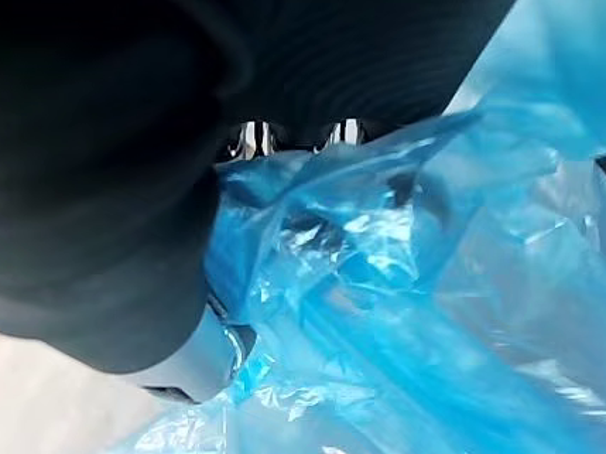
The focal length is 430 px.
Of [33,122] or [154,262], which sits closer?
[33,122]

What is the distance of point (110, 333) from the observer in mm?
107

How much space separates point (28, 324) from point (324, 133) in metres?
0.081

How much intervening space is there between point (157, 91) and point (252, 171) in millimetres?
60

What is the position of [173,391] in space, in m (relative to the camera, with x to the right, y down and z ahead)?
(-0.045, 0.057, 0.140)

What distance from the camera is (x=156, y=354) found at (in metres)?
0.119

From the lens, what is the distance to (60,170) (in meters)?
0.051

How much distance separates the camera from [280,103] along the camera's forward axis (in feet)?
0.276

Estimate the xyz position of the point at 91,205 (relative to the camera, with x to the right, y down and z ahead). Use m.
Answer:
(-0.030, -0.003, 0.059)

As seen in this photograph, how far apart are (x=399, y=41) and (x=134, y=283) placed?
73 mm

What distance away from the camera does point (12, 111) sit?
0.148 feet

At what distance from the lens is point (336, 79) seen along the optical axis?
0.083 m

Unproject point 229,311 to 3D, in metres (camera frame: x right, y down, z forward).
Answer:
(-0.023, 0.026, 0.128)

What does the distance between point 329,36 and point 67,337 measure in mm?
91

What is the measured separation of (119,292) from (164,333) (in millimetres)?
26

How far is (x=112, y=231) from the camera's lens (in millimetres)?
65

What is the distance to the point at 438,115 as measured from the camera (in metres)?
0.116

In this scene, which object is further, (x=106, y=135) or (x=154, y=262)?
(x=154, y=262)

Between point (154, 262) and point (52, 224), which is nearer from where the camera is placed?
point (52, 224)

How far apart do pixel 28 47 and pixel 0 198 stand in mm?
25

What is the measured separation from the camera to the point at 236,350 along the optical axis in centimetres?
14.5
